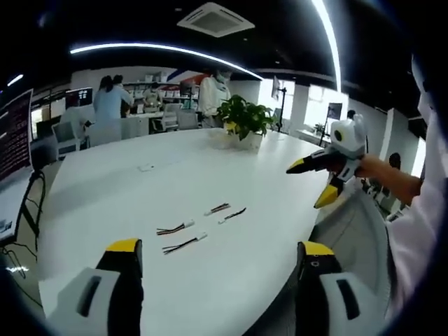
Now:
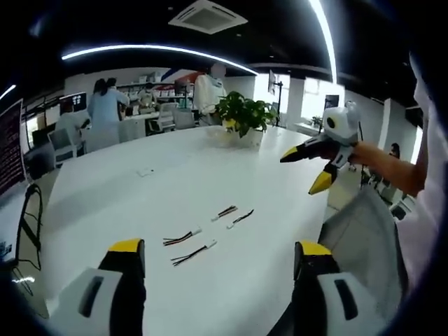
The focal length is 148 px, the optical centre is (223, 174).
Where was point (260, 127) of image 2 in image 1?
[260, 131]
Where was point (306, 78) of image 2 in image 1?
[311, 85]
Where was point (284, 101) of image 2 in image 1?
[287, 107]
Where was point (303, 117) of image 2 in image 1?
[306, 124]
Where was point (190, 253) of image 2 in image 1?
[180, 243]
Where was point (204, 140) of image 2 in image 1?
[205, 141]
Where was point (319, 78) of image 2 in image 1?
[324, 85]
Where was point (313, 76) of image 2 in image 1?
[318, 84]
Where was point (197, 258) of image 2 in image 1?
[188, 249]
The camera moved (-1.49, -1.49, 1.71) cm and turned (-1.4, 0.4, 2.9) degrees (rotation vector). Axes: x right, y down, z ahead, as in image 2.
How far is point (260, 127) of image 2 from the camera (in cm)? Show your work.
Match in image 1: (260, 131)
Lens distortion: small
Corrected for the turn = (260, 131) rotated by (1.4, -0.4, -2.9) degrees = (257, 125)
Parallax in x = 257 - 260 = -3 px, too small to triangulate
Depth by eye ≈ 82.7 cm
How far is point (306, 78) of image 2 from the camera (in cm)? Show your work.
Match in image 1: (311, 85)
Lens distortion: too large to triangulate
Depth by eye ≈ 394.8 cm
